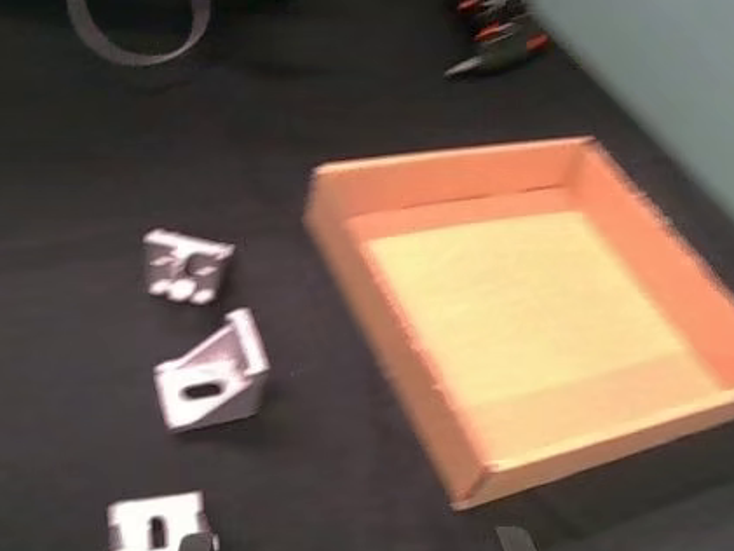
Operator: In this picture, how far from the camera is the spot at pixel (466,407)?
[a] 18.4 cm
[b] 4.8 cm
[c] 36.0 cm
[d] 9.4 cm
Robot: c
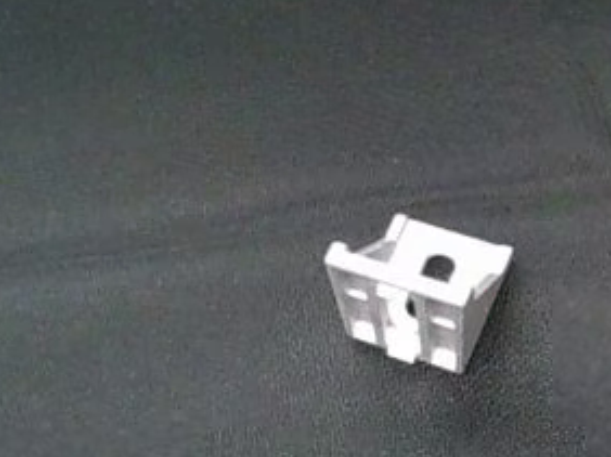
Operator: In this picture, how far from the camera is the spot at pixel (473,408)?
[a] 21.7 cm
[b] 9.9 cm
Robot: a
